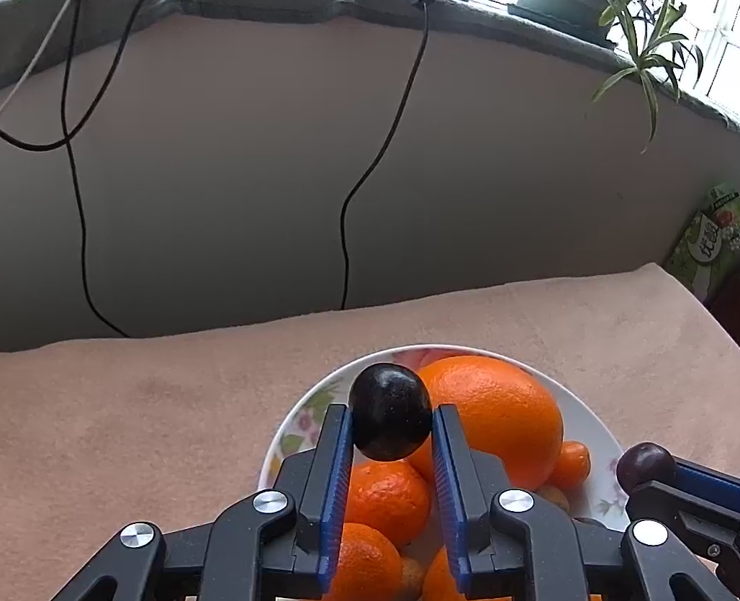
distance from point column 409, row 253 to the near-black plum located at column 389, row 412: 35.8 cm
the near-black plum located at column 389, row 412 depth (from camera): 11.5 cm
point column 735, row 437 z distance from camera: 24.9 cm
direct distance point column 140, row 56–point column 618, row 592: 35.5 cm
measured depth of point column 618, row 592: 5.9 cm
point column 656, row 171 depth value: 54.2 cm
camera-nearest of point column 538, row 586 and point column 140, row 460: point column 538, row 586
